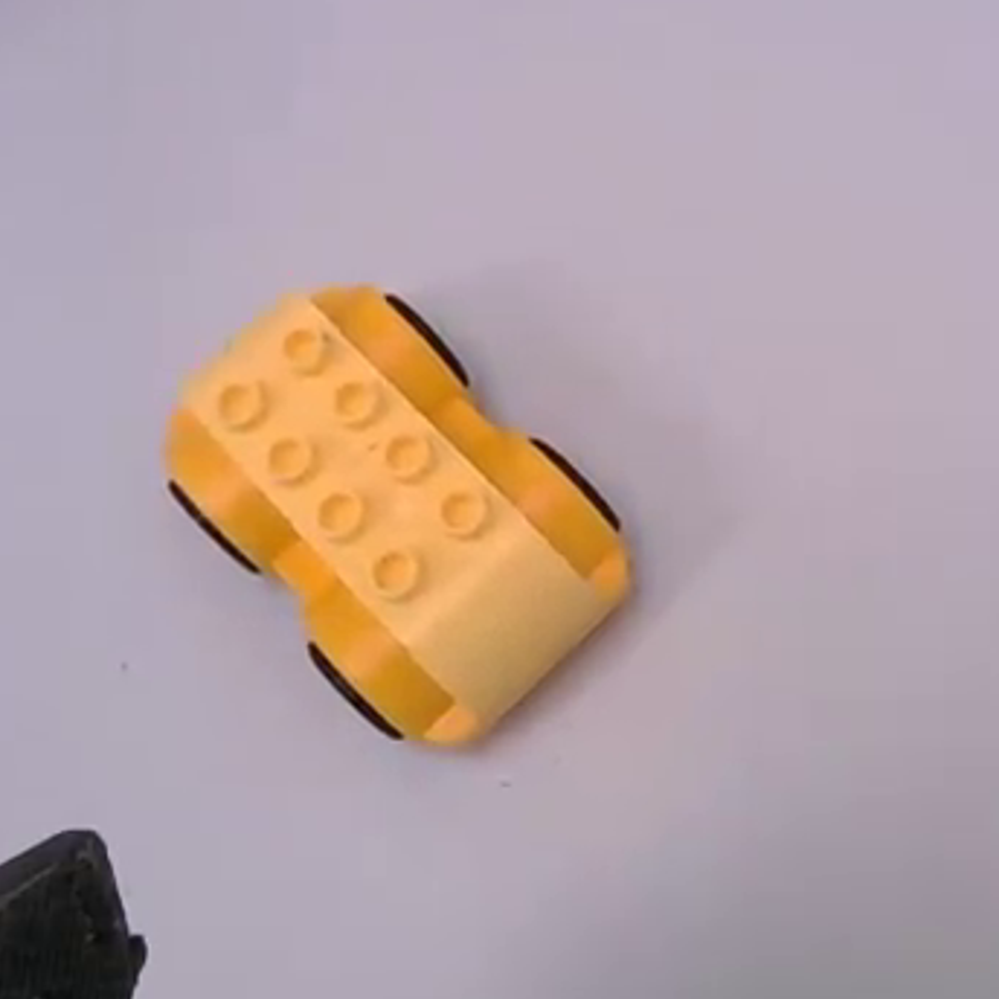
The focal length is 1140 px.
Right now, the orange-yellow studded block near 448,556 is 5 inches from the gripper tips.
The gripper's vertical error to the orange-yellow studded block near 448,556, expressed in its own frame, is 1 inch down.
